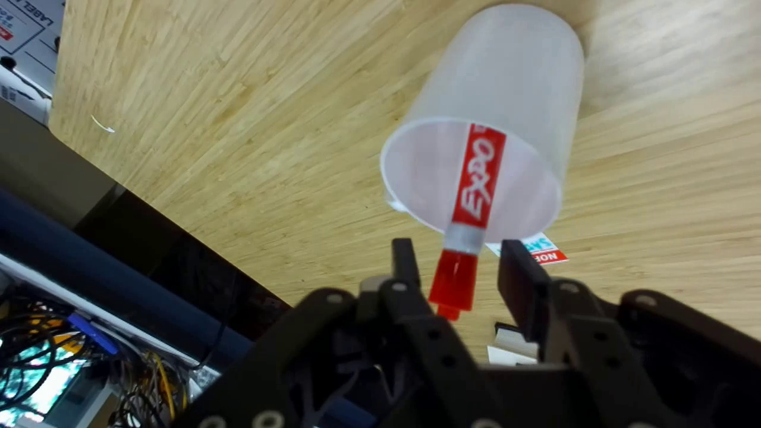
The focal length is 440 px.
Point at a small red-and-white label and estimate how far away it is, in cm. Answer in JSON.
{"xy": [484, 149], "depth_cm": 17.2}
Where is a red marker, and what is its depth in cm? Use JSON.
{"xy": [464, 235], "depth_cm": 17.3}
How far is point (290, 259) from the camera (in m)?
0.544
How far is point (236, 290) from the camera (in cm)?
127.4
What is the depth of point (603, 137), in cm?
23.0
